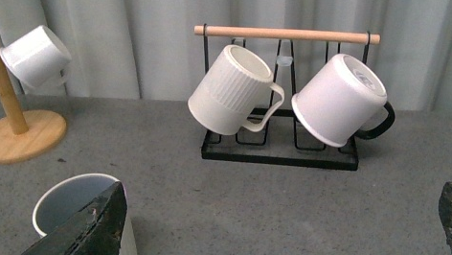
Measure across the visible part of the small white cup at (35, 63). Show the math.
Physical size ≈ 7.9 cm
Edges: (15, 75), (65, 46)
Size in the image = √((65 - 15)² + (75 - 46)²) = 58 px
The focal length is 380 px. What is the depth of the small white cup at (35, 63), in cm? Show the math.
Distance from the camera = focal length × physical size / size in the image = 380 × 7.9 / 58 = 51.8 cm
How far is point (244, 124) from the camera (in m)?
0.533
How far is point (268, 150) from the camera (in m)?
0.576
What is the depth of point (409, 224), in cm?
45.3
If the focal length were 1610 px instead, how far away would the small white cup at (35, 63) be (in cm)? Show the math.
Distance from the camera = focal length × physical size / size in the image = 1610 × 7.9 / 58 = 219.3 cm
